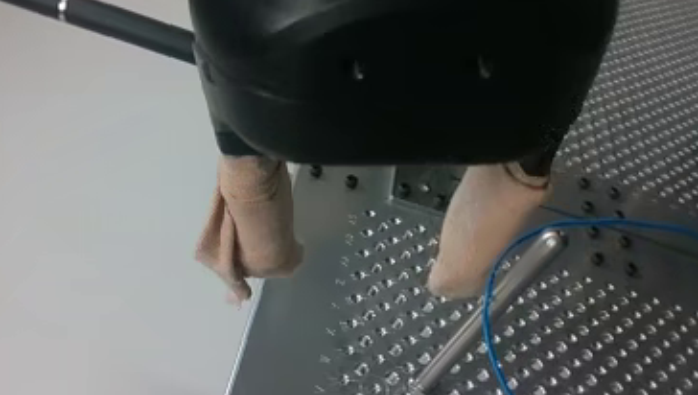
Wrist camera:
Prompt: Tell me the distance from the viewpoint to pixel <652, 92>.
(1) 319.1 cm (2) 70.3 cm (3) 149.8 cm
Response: (2)

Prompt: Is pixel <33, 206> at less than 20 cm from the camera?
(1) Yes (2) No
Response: (2)

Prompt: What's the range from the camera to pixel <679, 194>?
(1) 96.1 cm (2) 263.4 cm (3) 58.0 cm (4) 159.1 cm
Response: (3)

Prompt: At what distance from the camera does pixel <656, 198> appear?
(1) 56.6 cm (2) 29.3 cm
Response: (1)

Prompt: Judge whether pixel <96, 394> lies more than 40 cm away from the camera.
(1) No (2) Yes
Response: (1)

